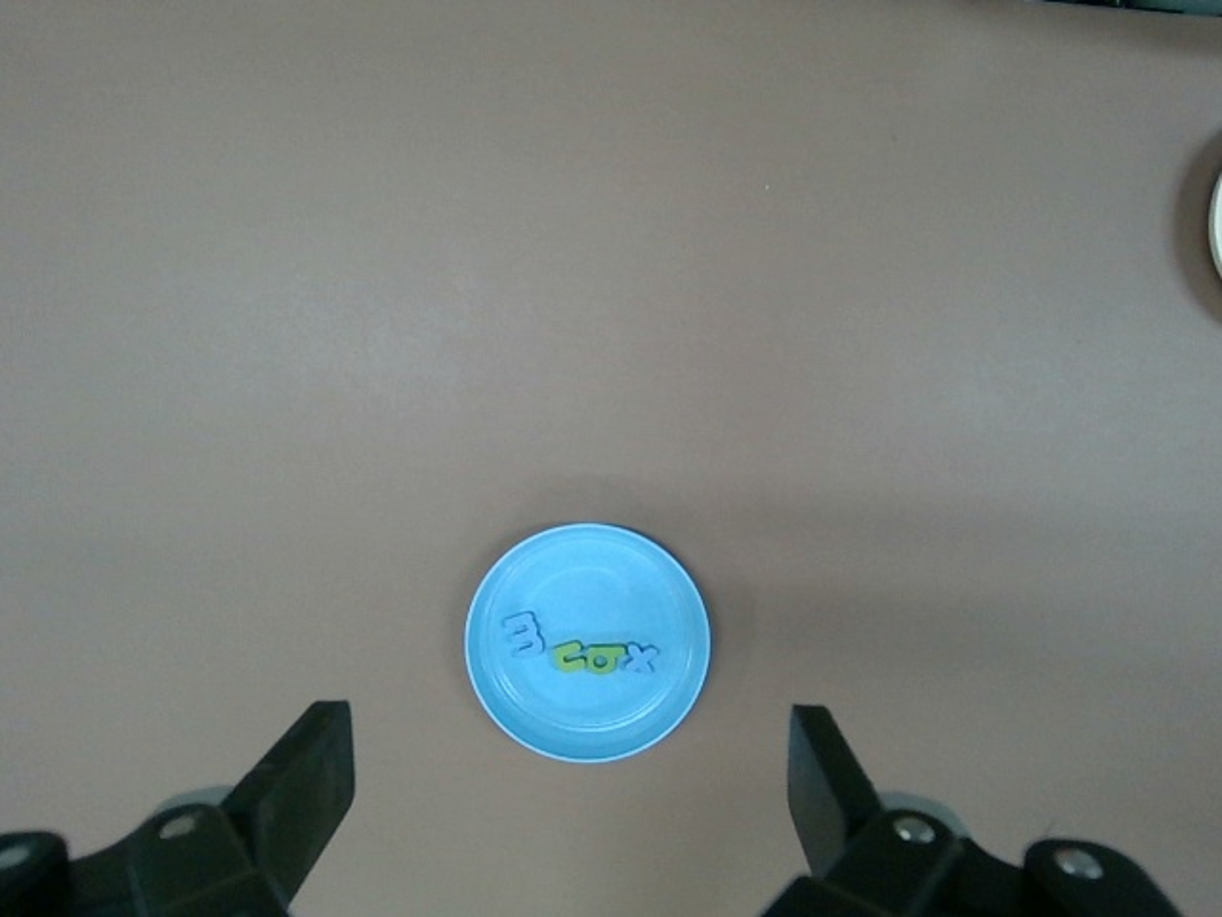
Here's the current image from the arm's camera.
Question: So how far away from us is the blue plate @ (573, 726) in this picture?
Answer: 62.4 cm

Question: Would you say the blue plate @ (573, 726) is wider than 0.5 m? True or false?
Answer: False

